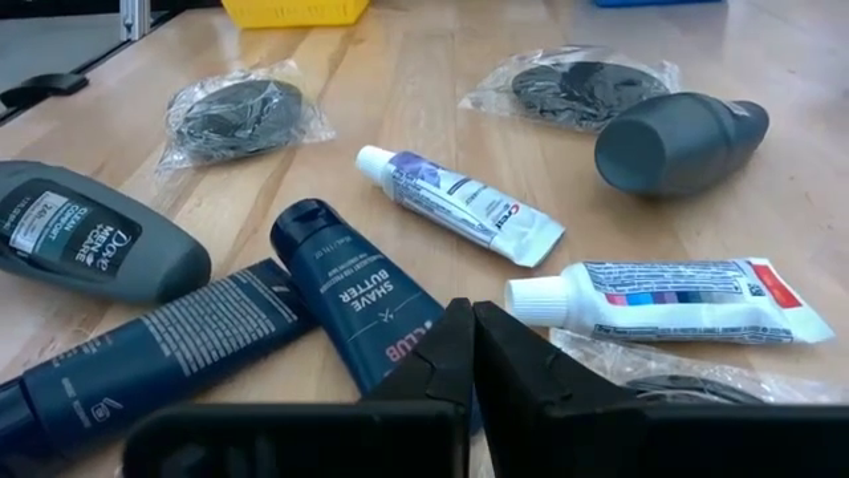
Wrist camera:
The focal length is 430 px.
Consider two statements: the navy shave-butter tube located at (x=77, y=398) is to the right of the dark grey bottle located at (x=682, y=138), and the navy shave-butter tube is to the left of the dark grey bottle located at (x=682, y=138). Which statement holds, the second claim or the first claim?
the second claim

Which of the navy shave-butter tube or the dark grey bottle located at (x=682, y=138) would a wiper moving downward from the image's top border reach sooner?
the dark grey bottle

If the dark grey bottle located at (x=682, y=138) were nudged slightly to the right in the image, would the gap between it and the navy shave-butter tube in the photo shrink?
no

